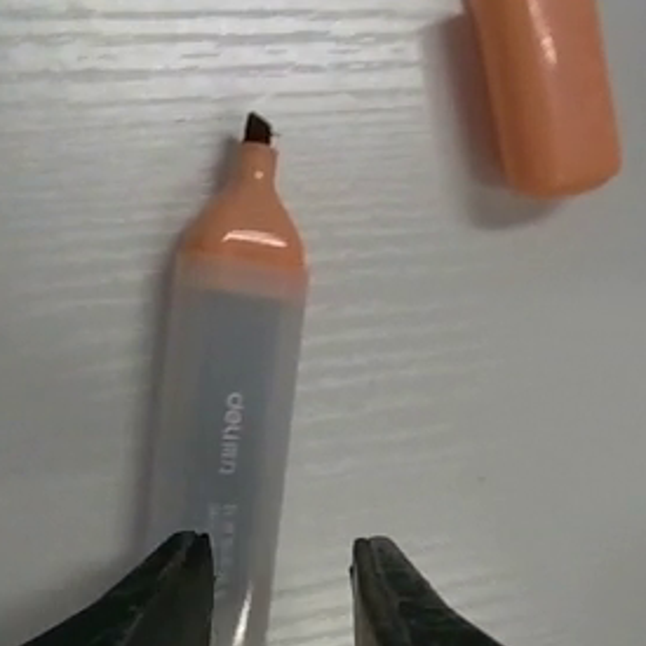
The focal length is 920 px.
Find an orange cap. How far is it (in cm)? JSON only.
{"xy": [534, 17], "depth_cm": 16.4}
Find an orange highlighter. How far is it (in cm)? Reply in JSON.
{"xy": [243, 268], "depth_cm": 15.7}
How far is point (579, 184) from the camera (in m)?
0.17
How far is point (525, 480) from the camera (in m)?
0.19
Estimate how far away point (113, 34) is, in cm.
15.1
